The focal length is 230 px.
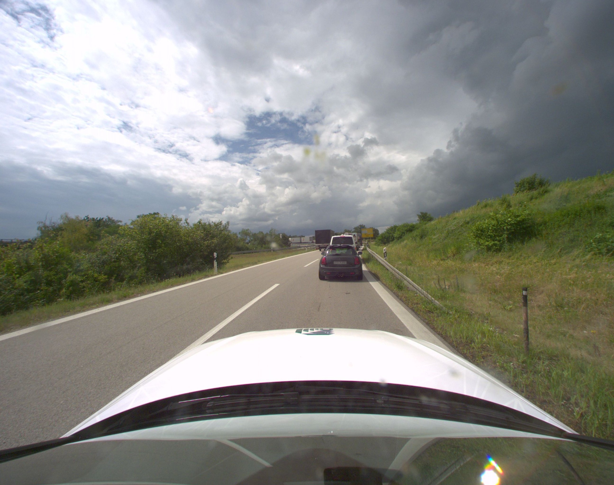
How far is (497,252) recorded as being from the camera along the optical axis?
12623mm

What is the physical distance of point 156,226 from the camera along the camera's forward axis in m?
15.5

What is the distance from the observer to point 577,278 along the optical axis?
5.50 metres

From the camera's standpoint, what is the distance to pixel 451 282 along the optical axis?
24.1 feet

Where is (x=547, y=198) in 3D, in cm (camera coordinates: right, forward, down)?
(1962, 1907, -353)

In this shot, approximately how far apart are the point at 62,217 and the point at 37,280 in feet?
178

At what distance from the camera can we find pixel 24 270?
1010cm

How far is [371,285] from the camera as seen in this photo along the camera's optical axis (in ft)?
25.5

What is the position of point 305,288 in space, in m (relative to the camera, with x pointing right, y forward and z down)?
(-0.18, 7.56, 1.54)

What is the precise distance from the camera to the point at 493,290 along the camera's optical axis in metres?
6.53

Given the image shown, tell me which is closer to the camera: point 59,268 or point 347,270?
point 347,270

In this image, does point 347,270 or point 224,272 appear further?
point 224,272

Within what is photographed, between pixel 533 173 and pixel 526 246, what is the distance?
34188 mm

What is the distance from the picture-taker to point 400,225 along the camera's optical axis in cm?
5295

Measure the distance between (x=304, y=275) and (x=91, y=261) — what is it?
472 inches

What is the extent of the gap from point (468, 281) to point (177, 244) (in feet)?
58.6

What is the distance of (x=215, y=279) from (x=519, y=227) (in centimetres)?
1564

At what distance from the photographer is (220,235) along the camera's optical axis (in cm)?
2105

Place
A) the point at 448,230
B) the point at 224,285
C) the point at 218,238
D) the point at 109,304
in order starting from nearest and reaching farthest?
the point at 109,304 → the point at 224,285 → the point at 448,230 → the point at 218,238

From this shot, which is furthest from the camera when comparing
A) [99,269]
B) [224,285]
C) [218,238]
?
[218,238]

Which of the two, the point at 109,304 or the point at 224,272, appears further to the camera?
the point at 224,272

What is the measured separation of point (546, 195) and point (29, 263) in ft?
111

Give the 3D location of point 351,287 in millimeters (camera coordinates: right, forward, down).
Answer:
(1344, 7690, 1545)
